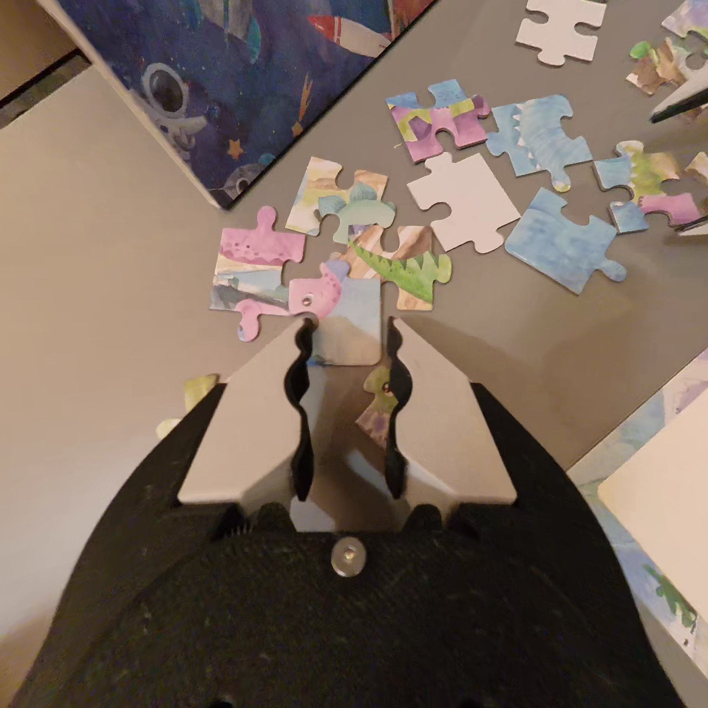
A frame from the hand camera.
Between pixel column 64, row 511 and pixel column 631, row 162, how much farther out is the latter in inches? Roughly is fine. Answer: 1 inch
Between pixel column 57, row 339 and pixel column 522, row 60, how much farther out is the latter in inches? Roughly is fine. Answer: 1 inch
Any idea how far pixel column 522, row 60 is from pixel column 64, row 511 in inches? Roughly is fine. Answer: 14 inches
